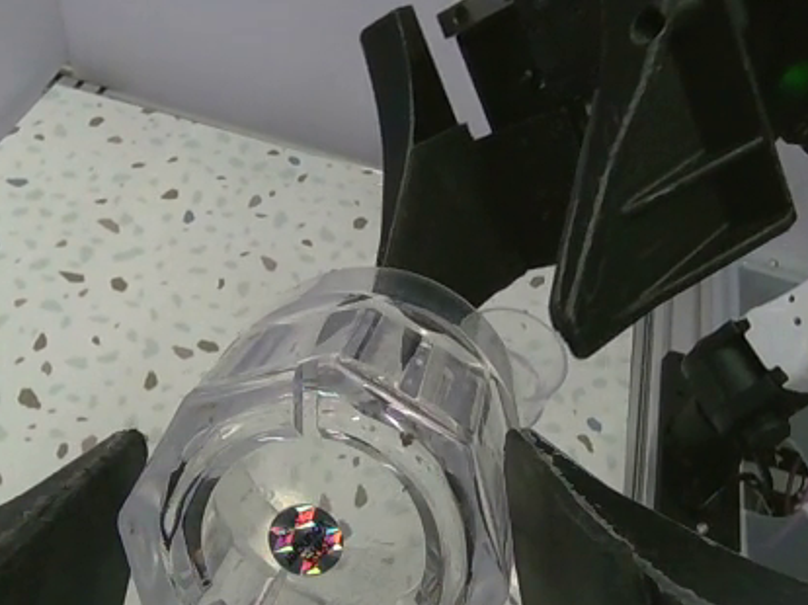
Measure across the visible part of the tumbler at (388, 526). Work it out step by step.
Physical span ≈ 6.1 cm
Opposite edges: (184, 402), (506, 597)
Apparent span = √((506 − 184)² + (597 − 402)²) = 376 px
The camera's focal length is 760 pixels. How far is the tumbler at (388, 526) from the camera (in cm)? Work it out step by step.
Distance = focal length × physical span ÷ apparent span = 760 × 6.1 ÷ 376 = 12.3 cm
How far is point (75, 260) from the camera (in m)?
0.736
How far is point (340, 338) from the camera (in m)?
0.138
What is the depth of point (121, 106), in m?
0.886
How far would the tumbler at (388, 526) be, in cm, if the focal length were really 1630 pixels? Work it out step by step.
Distance = focal length × physical span ÷ apparent span = 1630 × 6.1 ÷ 376 = 26.4 cm
